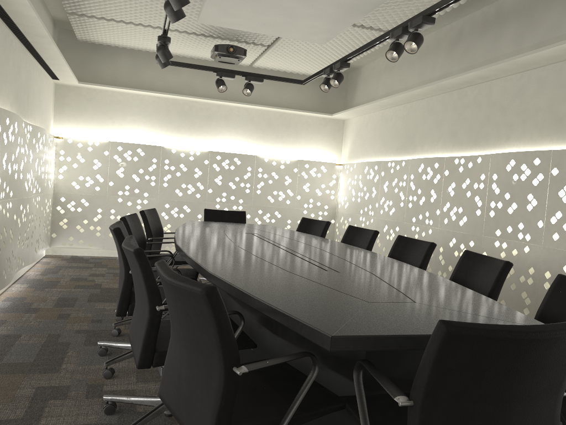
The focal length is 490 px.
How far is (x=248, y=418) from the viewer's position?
1.34 meters

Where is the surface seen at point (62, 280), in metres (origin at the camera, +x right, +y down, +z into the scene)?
(-2.05, 0.63, 4.55)

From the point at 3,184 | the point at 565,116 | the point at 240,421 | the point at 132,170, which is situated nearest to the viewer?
the point at 240,421

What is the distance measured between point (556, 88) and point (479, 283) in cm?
179

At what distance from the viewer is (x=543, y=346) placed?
1.09 metres

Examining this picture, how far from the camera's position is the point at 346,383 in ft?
5.41

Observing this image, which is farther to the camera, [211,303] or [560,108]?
[560,108]

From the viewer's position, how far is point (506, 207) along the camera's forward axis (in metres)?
3.68

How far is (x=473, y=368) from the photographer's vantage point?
1.08m

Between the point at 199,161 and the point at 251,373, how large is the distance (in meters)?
4.79

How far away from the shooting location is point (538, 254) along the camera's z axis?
3.36 m

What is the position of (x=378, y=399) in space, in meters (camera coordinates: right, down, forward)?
(0.29, 0.57, 1.50)

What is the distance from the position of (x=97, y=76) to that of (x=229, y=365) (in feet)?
18.0

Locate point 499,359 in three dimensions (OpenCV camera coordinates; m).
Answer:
(0.48, 0.32, 1.08)

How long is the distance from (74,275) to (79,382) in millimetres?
2649

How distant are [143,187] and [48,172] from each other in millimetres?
1083

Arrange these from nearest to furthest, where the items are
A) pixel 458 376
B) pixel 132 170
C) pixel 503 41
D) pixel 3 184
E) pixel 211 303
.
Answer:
pixel 458 376 → pixel 211 303 → pixel 3 184 → pixel 503 41 → pixel 132 170

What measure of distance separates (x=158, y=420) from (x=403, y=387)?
41.7 inches

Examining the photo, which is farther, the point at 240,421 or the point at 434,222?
the point at 434,222

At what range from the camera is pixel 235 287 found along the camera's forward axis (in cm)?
171

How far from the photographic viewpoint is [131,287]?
8.02 feet

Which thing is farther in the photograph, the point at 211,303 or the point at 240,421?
the point at 240,421

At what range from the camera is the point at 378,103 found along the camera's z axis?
17.7ft
